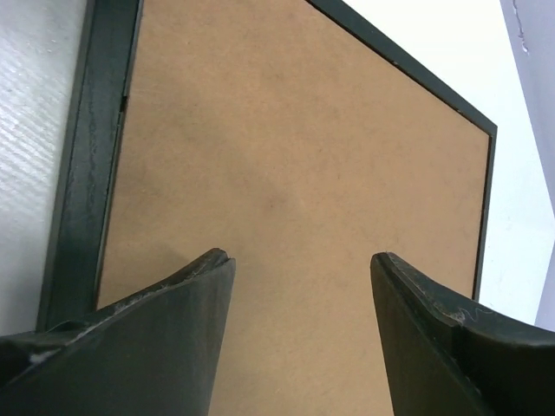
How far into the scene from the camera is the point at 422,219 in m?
0.333

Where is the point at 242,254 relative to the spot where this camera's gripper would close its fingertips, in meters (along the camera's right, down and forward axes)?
(-0.027, 0.007, 0.055)

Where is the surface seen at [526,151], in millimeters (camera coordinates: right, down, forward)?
(398, -91, 565)

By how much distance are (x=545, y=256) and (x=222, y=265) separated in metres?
0.788

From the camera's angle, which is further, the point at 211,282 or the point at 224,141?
the point at 224,141

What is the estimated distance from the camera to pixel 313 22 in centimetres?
22.7

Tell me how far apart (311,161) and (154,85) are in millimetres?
103

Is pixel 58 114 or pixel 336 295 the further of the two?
pixel 336 295

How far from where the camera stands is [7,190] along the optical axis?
0.147 meters

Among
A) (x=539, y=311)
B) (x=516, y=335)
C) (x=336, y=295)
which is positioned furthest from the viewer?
(x=539, y=311)

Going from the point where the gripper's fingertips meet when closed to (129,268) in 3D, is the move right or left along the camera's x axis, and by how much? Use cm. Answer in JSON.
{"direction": "left", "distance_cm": 7.2}

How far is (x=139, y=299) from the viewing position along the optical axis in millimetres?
92

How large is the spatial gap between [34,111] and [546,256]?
84.8 centimetres

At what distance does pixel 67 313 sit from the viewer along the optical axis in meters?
0.157

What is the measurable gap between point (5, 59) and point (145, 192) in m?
0.068

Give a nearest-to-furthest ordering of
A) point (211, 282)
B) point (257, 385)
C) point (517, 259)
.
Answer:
point (211, 282) < point (257, 385) < point (517, 259)

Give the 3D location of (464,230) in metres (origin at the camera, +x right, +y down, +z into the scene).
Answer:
(0.206, 0.025, 0.397)

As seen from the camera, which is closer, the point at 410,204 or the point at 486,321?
the point at 486,321

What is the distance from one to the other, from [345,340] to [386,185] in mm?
120

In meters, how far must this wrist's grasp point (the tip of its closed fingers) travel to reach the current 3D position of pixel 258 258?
0.065

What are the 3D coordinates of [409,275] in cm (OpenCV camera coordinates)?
(3.9, 2.0, 10.8)

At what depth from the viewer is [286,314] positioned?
22.8cm

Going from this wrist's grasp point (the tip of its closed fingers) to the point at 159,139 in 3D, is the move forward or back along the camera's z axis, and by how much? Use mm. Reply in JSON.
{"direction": "forward", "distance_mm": 22}

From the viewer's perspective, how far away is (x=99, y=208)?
159 millimetres

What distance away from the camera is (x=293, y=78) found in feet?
0.718

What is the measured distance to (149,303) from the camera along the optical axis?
0.292ft

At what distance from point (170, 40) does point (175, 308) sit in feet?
0.420
